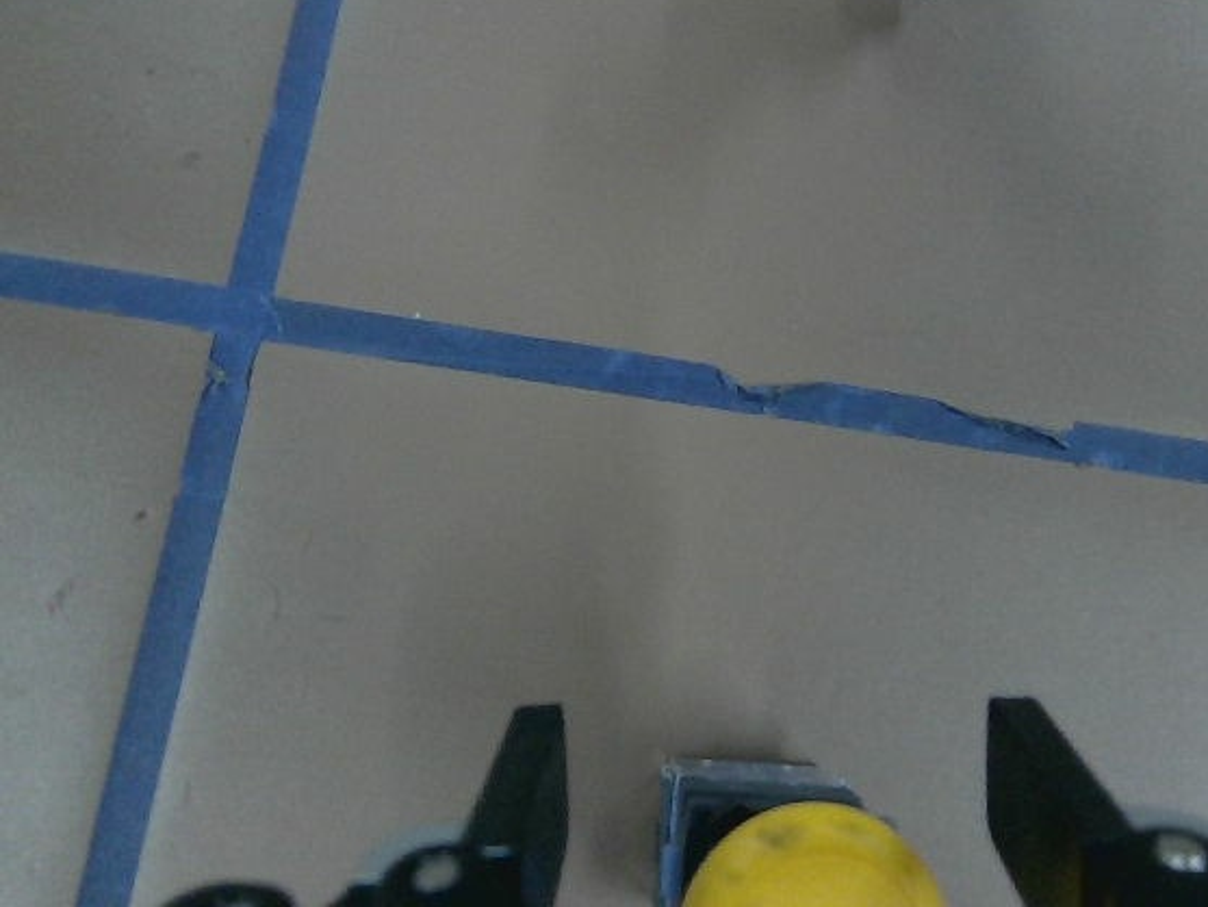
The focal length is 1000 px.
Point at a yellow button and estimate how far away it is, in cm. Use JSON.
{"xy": [803, 853], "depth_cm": 13.1}
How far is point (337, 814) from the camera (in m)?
0.20
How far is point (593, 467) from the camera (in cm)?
21.7
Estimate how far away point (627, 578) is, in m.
0.21
